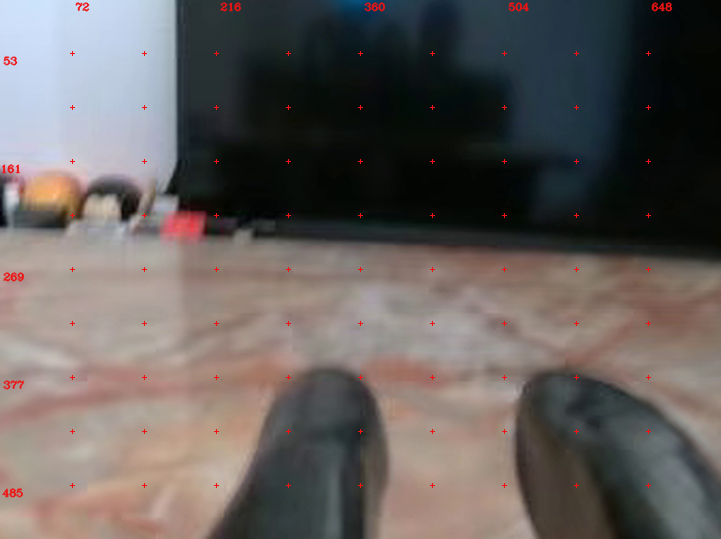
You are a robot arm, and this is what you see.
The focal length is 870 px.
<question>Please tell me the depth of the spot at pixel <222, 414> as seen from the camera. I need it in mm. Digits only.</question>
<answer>475</answer>
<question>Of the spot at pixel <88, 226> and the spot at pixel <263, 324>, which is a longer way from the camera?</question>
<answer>spot at pixel <88, 226></answer>
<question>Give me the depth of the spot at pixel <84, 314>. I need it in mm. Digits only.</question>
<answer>639</answer>
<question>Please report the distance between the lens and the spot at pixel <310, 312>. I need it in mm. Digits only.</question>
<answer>668</answer>
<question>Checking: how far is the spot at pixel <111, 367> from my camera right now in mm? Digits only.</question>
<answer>536</answer>
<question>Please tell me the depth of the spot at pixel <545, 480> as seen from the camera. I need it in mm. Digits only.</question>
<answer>91</answer>
